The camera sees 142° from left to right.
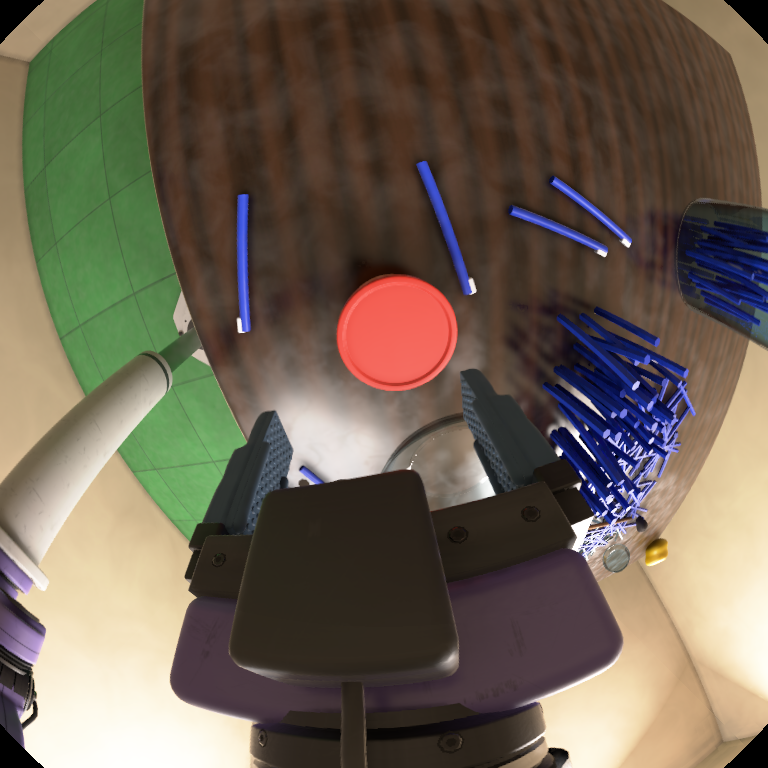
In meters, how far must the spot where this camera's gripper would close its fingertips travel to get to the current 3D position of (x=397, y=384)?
0.105

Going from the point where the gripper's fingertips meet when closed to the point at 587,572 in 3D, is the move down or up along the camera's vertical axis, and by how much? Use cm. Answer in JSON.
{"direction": "down", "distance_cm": 2.3}

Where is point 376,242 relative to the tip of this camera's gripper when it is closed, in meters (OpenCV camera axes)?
(0.000, -0.142, 0.099)

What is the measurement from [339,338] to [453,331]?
0.090 metres

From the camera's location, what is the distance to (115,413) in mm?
399

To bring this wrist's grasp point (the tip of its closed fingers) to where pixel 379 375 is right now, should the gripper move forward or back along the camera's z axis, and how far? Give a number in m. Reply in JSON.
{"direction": "forward", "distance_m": 0.098}

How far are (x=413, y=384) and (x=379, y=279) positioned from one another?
0.092m

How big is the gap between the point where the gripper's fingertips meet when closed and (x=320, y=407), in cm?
18.5

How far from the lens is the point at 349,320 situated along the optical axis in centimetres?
23.2

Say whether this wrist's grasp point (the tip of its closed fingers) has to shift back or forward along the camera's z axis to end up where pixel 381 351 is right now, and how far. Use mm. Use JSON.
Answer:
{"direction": "forward", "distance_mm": 88}

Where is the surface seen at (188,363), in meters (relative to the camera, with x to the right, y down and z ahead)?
(-0.773, -0.081, 1.053)

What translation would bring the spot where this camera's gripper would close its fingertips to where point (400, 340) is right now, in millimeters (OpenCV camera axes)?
(20, -50, 85)

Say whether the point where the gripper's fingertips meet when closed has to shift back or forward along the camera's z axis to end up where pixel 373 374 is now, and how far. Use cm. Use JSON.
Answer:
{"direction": "forward", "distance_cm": 9.7}

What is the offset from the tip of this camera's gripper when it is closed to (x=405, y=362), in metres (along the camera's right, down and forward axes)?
(0.024, -0.033, 0.094)

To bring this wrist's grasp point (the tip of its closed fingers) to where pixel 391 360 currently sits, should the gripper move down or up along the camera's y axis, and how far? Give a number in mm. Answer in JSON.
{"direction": "up", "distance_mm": 34}

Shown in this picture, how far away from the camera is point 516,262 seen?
272 millimetres

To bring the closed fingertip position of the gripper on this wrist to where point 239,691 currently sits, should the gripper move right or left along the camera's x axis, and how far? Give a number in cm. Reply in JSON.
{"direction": "left", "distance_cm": 2.1}

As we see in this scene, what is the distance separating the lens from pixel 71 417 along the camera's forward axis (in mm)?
316

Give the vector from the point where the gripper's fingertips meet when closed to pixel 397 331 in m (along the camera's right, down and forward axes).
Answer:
(0.017, -0.056, 0.081)

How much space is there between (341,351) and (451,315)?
0.091 metres
